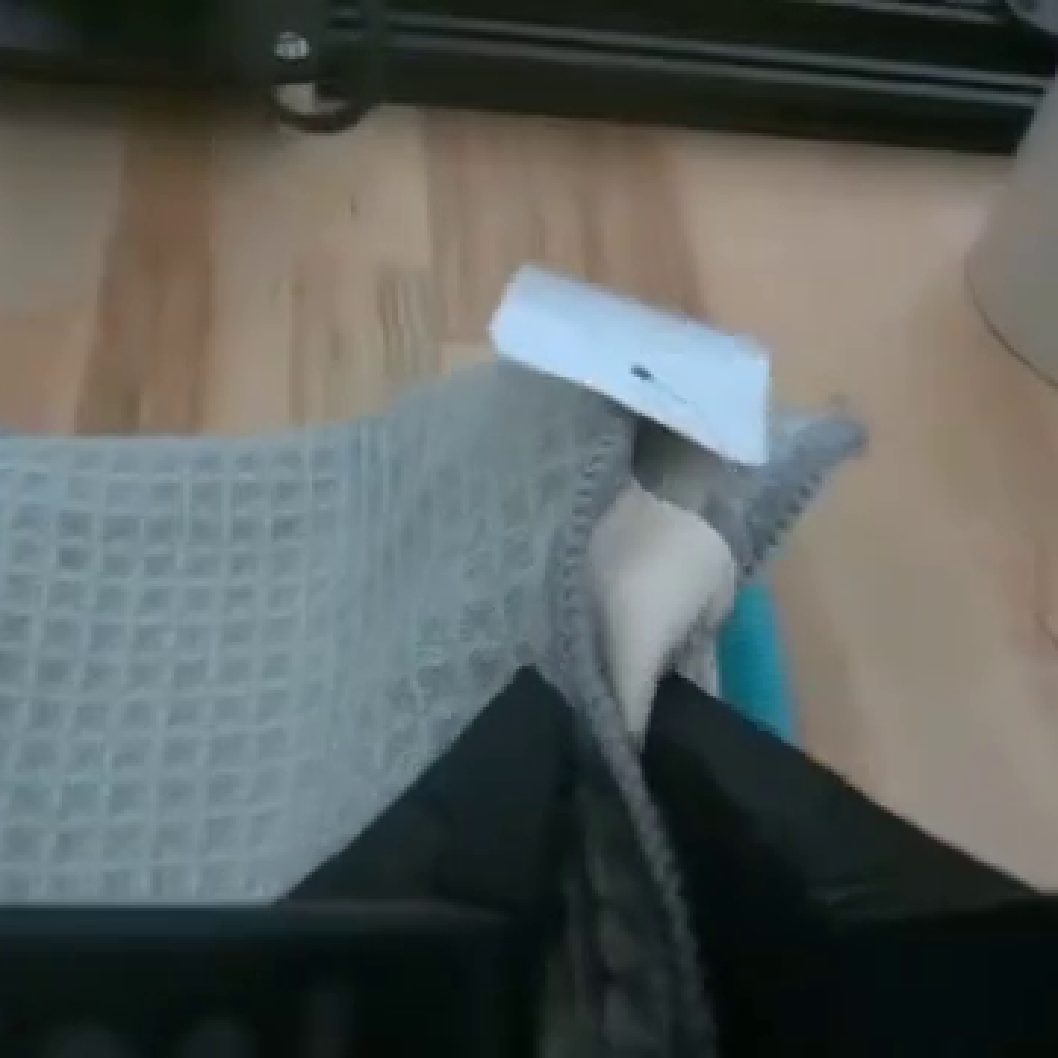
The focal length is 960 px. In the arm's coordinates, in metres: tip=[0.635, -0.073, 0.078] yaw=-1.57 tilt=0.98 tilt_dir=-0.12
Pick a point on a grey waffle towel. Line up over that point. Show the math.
Grey waffle towel: at (57, 649)
Spot straight below the gripper: (475, 892)
Error right in the picture ≈ -0.079 m
Error up in the picture ≈ 0.032 m
Picture right, in the arm's axes = (cos(yaw), sin(yaw)) = (cos(-1.57), sin(-1.57)) = (0.001, -1.000)
Picture up, in the arm's axes = (-sin(yaw), cos(yaw)) = (1.000, 0.001)
Move = error right × picture right + error up × picture up = -0.079 × (0.001, -1.000) + 0.032 × (1.000, 0.001) = (0.032, 0.079) m
Goal = tip + move = (0.635, -0.073) + (0.032, 0.079) = (0.667, 0.006) m
Distance to move = √(0.032² + 0.079²) = 0.085 m
Already lined up (within 0.02 m)? 0.085 ≥ 0.02, so no
